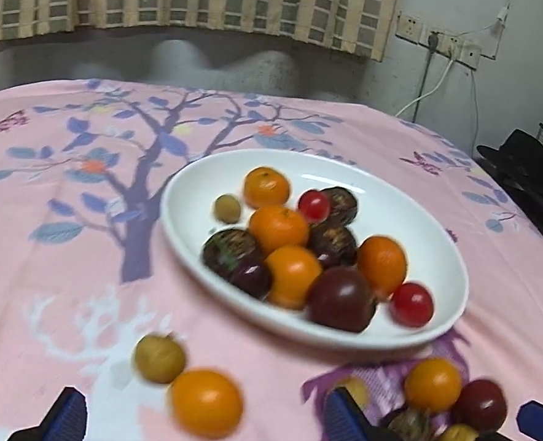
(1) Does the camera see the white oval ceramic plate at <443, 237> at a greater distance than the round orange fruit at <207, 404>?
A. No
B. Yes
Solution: B. Yes
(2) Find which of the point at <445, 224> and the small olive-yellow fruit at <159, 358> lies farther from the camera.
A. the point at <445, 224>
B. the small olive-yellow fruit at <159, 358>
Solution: A. the point at <445, 224>
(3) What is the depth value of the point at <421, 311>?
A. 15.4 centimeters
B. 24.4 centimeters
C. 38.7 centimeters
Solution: B. 24.4 centimeters
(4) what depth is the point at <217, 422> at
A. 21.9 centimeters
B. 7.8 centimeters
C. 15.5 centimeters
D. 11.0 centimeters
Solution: C. 15.5 centimeters
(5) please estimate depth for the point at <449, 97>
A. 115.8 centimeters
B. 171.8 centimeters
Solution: A. 115.8 centimeters
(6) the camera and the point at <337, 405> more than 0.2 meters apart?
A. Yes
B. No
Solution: B. No
